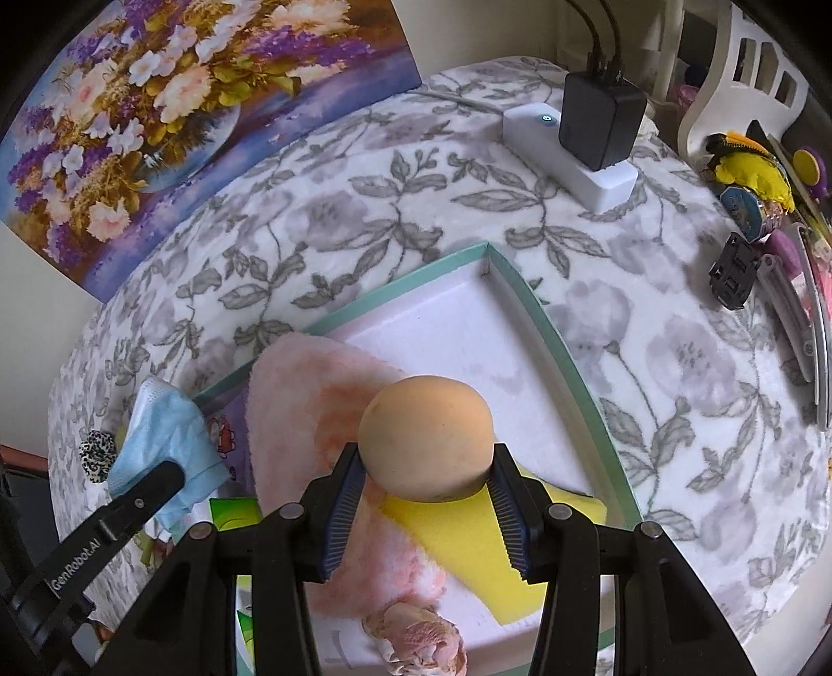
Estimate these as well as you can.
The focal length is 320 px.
Input: If you spun the picture half a turn, which of the peach sponge ball or the yellow sponge would sit higher in the frame?
Output: The yellow sponge
Input: If you pan a magnifier downward starting at the photo's top edge, which of the yellow sponge or the peach sponge ball does it pass over first?
Output: The peach sponge ball
